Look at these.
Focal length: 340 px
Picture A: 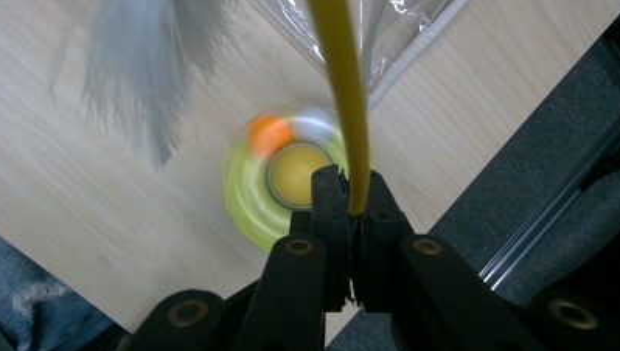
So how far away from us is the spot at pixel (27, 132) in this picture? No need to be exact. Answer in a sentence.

The depth of the spot at pixel (27, 132) is 26 centimetres.

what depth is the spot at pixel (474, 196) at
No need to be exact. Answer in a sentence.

In this image, the depth of the spot at pixel (474, 196) is roughly 104 centimetres.

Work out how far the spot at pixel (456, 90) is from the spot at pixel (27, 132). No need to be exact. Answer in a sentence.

The straight-line distance between the spot at pixel (456, 90) and the spot at pixel (27, 132) is 36 centimetres.

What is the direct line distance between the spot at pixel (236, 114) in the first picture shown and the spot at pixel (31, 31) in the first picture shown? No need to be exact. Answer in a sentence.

From the spot at pixel (236, 114) in the first picture shown to the spot at pixel (31, 31) in the first picture shown it is 16 centimetres.

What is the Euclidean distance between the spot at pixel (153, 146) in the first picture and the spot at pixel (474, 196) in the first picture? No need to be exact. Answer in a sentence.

The direct distance between the spot at pixel (153, 146) in the first picture and the spot at pixel (474, 196) in the first picture works out to 101 centimetres.

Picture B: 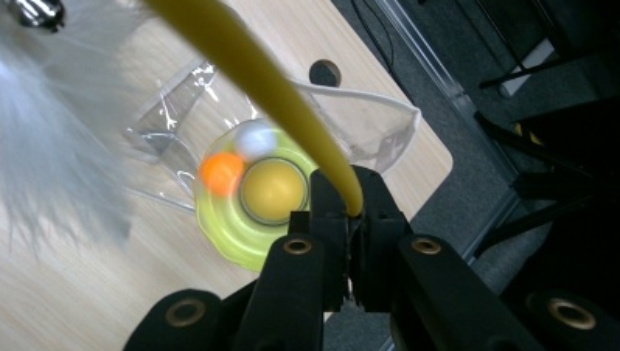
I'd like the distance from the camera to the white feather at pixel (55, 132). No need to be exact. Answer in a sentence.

The distance between the lens and the white feather at pixel (55, 132) is 38 centimetres.

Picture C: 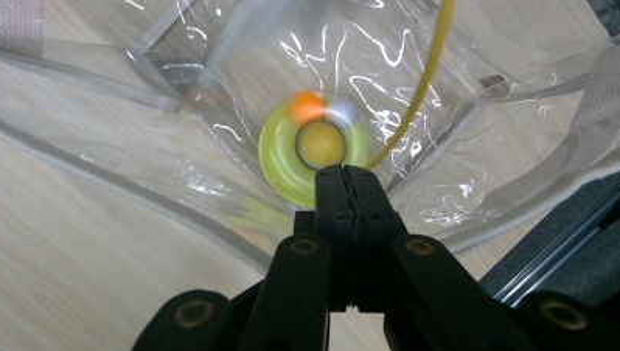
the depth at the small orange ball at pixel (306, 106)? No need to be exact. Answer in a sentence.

The depth of the small orange ball at pixel (306, 106) is 26 centimetres.

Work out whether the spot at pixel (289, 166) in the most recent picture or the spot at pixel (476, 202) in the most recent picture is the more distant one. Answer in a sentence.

Of the spot at pixel (289, 166) in the most recent picture and the spot at pixel (476, 202) in the most recent picture, the more remote from the camera is the spot at pixel (476, 202) in the most recent picture.

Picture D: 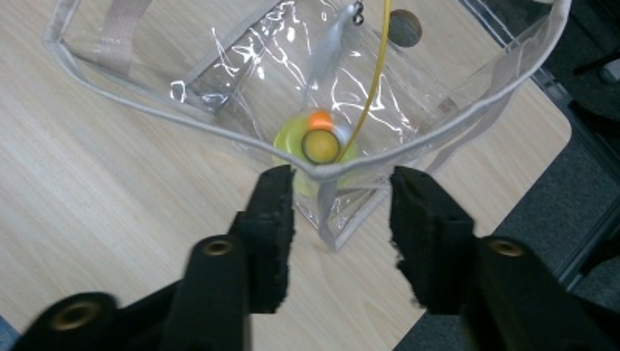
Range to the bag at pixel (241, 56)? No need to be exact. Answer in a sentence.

Along the camera's viewing axis, the bag at pixel (241, 56) is 37 centimetres out.

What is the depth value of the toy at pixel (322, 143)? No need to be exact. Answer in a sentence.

The toy at pixel (322, 143) sits 33 centimetres from the camera.

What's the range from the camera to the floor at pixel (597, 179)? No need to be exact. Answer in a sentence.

In camera coordinates, the floor at pixel (597, 179) has a depth of 115 centimetres.

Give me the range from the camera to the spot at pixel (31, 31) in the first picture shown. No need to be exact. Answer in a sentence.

Along the camera's viewing axis, the spot at pixel (31, 31) in the first picture shown is 25 centimetres out.

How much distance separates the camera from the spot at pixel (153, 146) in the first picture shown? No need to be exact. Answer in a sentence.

The camera is separated from the spot at pixel (153, 146) in the first picture shown by 27 centimetres.

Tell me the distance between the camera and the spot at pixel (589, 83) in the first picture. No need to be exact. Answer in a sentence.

In camera coordinates, the spot at pixel (589, 83) in the first picture has a depth of 109 centimetres.

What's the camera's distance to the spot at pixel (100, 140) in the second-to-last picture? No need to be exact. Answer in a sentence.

The depth of the spot at pixel (100, 140) in the second-to-last picture is 28 centimetres.

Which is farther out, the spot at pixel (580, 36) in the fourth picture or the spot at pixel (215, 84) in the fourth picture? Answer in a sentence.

Comparing how far the spot at pixel (580, 36) in the fourth picture and the spot at pixel (215, 84) in the fourth picture are from the camera, the farther is the spot at pixel (580, 36) in the fourth picture.

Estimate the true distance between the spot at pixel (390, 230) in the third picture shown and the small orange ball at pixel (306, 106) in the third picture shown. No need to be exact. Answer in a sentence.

The distance from the spot at pixel (390, 230) in the third picture shown to the small orange ball at pixel (306, 106) in the third picture shown is 19 centimetres.

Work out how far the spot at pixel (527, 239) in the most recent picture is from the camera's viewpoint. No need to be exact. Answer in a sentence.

The spot at pixel (527, 239) in the most recent picture is at a depth of 110 centimetres.

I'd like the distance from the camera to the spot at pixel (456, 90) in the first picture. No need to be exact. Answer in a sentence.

The distance between the lens and the spot at pixel (456, 90) in the first picture is 32 centimetres.

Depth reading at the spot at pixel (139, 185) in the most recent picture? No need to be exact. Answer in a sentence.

The spot at pixel (139, 185) in the most recent picture lies at roughly 35 centimetres from the camera.

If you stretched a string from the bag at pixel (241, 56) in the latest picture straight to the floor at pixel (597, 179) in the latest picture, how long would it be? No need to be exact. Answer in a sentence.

The straight-line distance between the bag at pixel (241, 56) in the latest picture and the floor at pixel (597, 179) in the latest picture is 134 centimetres.

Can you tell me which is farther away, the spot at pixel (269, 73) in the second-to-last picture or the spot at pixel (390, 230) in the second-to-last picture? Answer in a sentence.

Of the pair the spot at pixel (269, 73) in the second-to-last picture and the spot at pixel (390, 230) in the second-to-last picture, the one farther out is the spot at pixel (269, 73) in the second-to-last picture.

